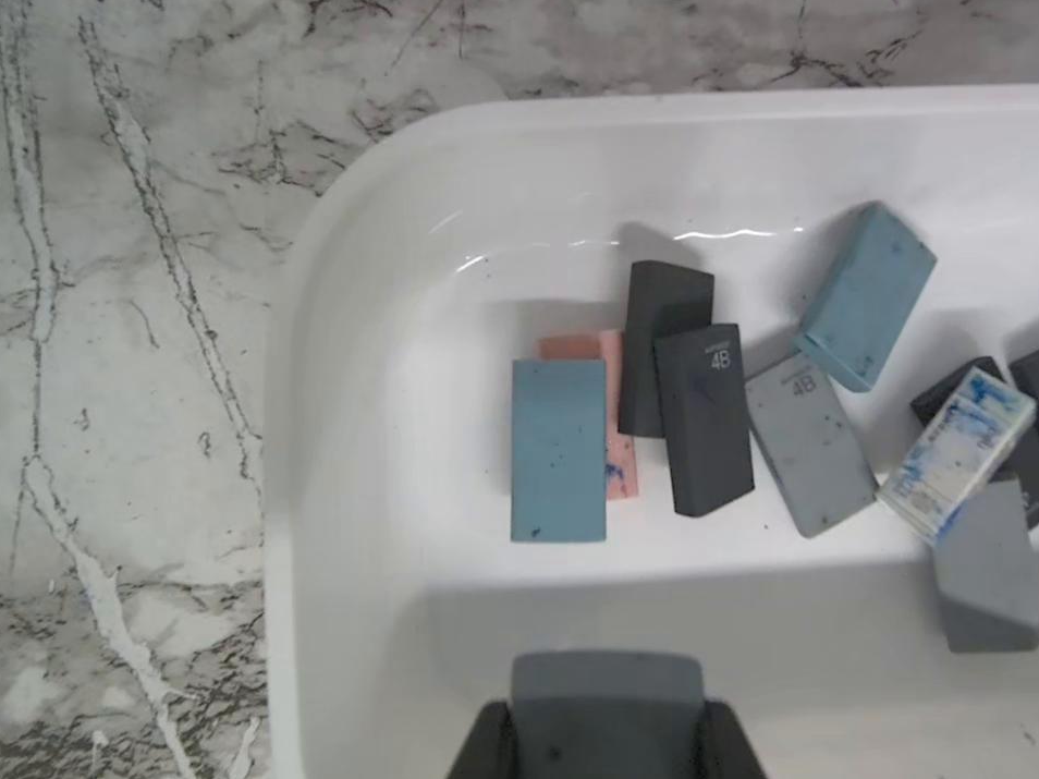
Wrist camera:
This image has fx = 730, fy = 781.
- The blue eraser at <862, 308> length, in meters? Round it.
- 0.04 m
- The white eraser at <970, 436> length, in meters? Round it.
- 0.04 m
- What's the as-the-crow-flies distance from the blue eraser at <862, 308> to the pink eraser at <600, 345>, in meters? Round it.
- 0.07 m
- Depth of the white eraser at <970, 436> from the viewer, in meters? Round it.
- 0.19 m
